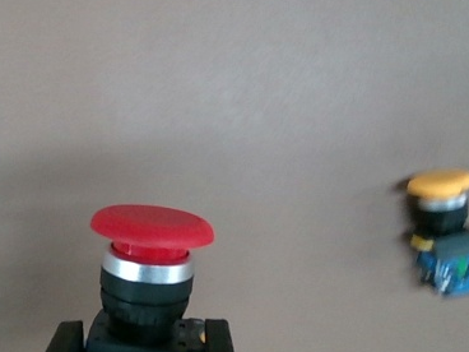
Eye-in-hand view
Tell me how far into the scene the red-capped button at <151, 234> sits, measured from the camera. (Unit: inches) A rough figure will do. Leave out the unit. 6
